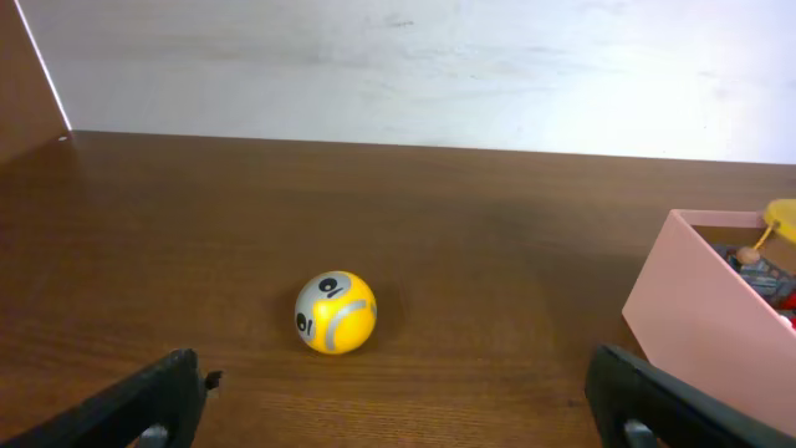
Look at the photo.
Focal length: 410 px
[request] If only the gripper can be moved, which way, left or right, should it go in the camera image to line up with the yellow ball?
[reply] Left.
[request] Of the two sideways gaps around the box seen at 714,336, is the gap to the left border the smaller one?
[reply] No.
